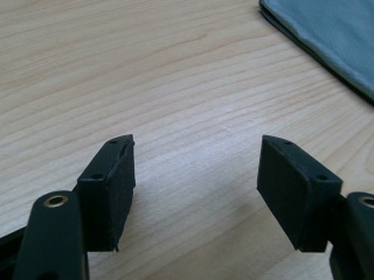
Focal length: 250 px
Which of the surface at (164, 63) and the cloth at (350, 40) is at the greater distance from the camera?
the cloth at (350, 40)

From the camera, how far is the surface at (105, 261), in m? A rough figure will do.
0.09 m

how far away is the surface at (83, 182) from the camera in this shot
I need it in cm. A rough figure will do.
7 cm

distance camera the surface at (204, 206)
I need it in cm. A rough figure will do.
11 cm

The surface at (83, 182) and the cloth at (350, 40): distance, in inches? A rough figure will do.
8 in

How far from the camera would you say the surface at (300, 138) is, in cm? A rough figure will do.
14 cm

